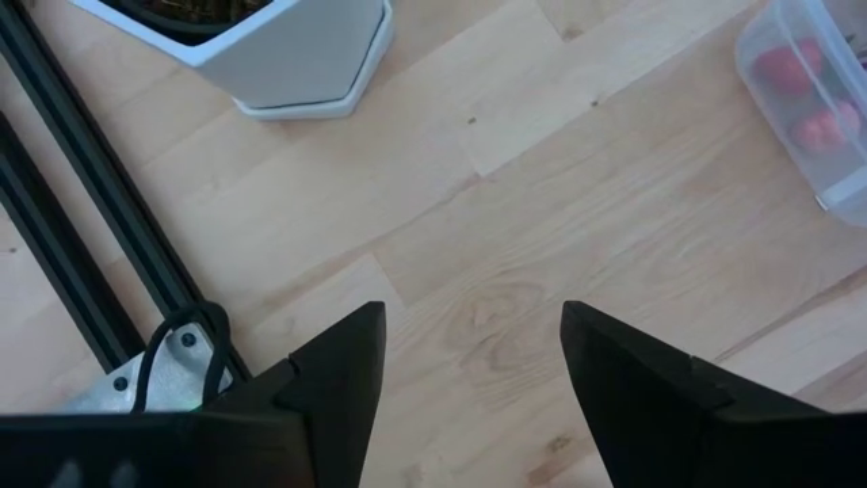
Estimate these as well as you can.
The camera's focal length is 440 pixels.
Q: If I wanted my jaws lined up with the white hexagonal pot at pixel (293, 61), how far would I slide sideways?
A: left: 8.2 centimeters
Q: how far is the strawberry at pixel (820, 137) off the gripper centerline, left or right?
A: right: 21.3 centimeters
Q: Along the approach vector, what's the offset from the TCP to the strawberry at pixel (820, 137)?
A: 16.4 centimeters
Q: How far does the TCP still need to travel forward to reach the level of the white hexagonal pot at pixel (293, 61)?
A: 13.7 centimeters
